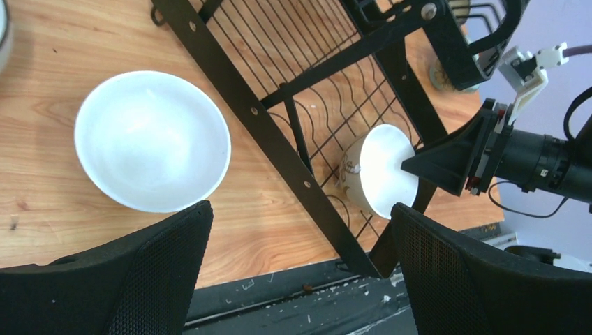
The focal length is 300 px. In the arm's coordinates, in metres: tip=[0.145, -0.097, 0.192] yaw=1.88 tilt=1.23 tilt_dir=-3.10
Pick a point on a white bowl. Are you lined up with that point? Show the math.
White bowl: pixel (153, 135)
Going straight down, the gripper lands at: (187, 229)
Offset right in the image ≈ -0.046 m
Offset up in the image ≈ 0.082 m
Image right, in the arm's axes = (cos(yaw), sin(yaw)) = (cos(1.88), sin(1.88)) = (-0.304, 0.953)
Image up, in the arm's axes = (-sin(yaw), cos(yaw)) = (-0.953, -0.304)
Move = offset right · image right + offset up · image up = -0.046 · (-0.304, 0.953) + 0.082 · (-0.953, -0.304) = (-0.064, -0.069) m
New position = tip + move = (0.145, -0.097) + (-0.064, -0.069) = (0.081, -0.166) m
Length of the move = √((-0.064)² + (-0.069)²) = 0.094 m
Lined up (within 0.02 m)? 0.094 ≥ 0.02, so no
